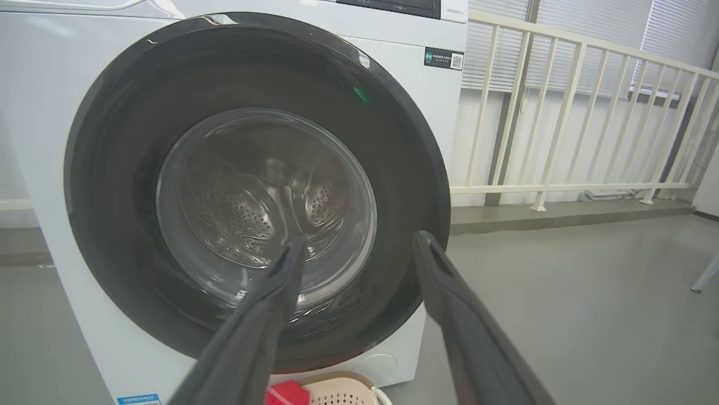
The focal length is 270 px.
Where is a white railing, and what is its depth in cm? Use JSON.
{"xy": [627, 173], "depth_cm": 161.7}
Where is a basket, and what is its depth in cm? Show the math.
Pixel: (340, 387)
Edge pixels: (303, 388), (377, 388)
Span in the image = 377 - 303 = 74 px
Actual span: about 14.1 cm
Depth = focal length * actual span / span in the image = 270 * 14.1 / 74 = 51.4 cm
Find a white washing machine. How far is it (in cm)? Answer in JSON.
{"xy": [208, 131], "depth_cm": 35.7}
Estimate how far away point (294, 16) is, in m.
0.328
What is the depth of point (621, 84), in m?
1.396
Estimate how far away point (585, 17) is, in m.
1.297
